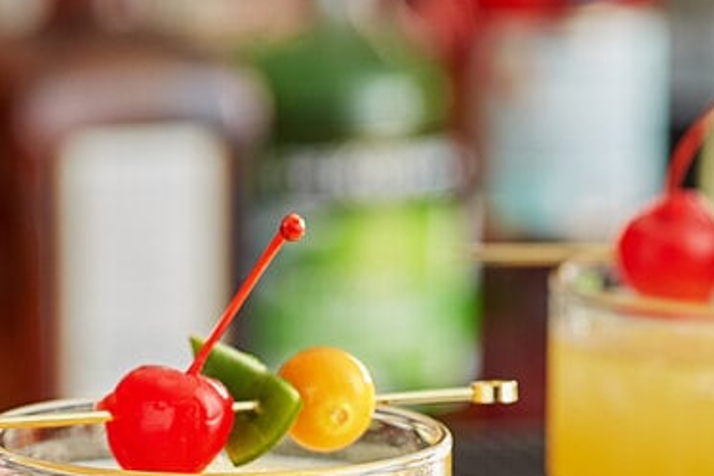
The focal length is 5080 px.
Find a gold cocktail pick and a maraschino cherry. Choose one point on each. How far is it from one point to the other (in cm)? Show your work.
Gold cocktail pick: pixel (242, 404), depth ≈ 88.1 cm
Maraschino cherry: pixel (181, 396), depth ≈ 86.2 cm
Offset in the image plane ≈ 1.0 cm
Depth offset = 88.1 - 86.2 = 1.9 cm
Straight-line distance = √(offset in the image plane² + depth offset²) = √(1.0² + 1.9²) = 2.1 cm
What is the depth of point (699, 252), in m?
1.014
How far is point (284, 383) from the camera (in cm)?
88.1
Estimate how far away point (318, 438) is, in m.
0.886
